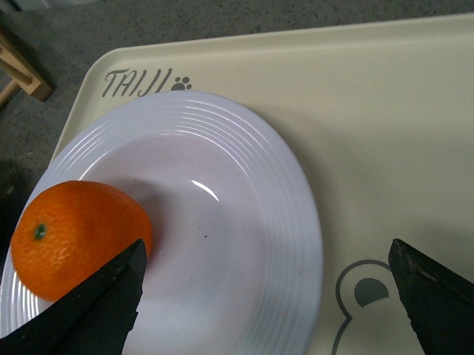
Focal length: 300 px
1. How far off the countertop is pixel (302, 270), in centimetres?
2.6
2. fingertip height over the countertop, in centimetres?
7.0
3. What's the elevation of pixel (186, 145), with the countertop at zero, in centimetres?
2.0
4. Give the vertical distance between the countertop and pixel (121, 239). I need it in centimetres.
4.3
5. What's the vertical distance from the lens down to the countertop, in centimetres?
16.7
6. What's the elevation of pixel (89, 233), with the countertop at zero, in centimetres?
5.9
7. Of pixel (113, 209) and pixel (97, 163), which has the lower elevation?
pixel (97, 163)
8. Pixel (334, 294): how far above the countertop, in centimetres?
0.0
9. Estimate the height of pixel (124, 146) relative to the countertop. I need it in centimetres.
2.2
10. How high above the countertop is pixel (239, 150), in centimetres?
2.6
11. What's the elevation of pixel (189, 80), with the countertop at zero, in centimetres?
0.0
